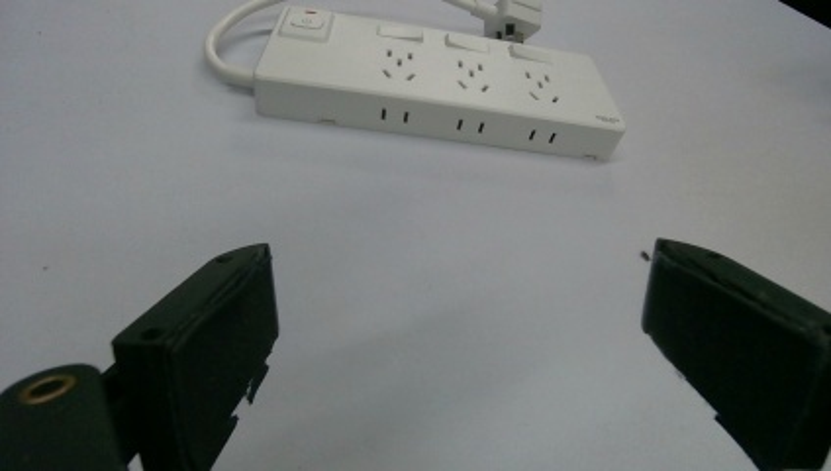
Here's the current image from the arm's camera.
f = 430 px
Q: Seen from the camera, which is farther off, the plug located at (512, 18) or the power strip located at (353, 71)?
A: the plug
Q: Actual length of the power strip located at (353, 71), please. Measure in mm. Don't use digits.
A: two hundred thirteen millimetres
